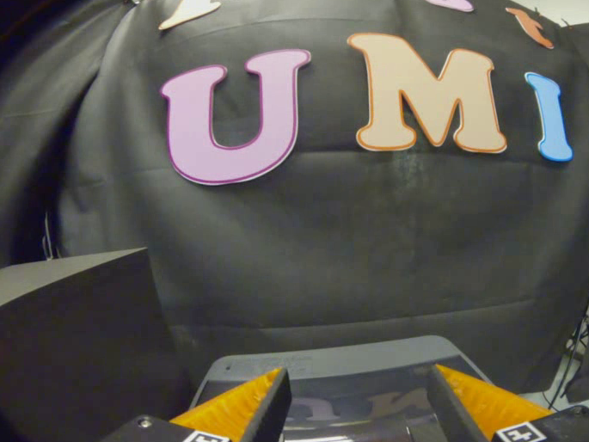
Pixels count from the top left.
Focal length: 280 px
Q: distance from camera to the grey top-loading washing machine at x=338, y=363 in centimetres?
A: 33.1 cm
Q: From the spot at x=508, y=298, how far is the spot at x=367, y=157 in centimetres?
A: 47.3 cm
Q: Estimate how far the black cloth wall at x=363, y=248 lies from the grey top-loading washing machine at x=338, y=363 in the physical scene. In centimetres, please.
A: 24.0 cm
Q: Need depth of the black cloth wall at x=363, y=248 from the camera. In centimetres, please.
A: 49.4 cm
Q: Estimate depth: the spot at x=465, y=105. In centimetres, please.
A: 44.1 cm
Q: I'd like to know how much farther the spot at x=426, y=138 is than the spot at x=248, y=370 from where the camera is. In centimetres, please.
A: 12.4 cm
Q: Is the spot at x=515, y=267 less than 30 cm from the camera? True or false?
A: false
